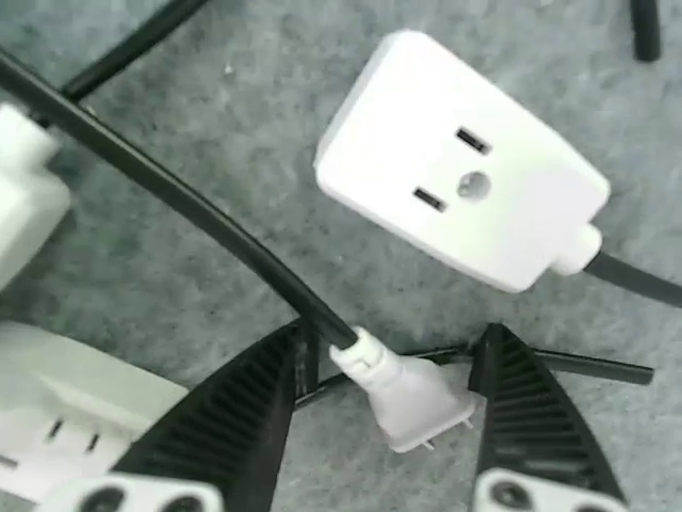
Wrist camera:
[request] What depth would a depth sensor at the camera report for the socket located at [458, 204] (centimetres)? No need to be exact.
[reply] 8 cm
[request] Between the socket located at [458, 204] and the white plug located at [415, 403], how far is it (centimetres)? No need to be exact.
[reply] 5 cm
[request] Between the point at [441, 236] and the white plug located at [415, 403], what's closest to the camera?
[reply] The point at [441, 236]
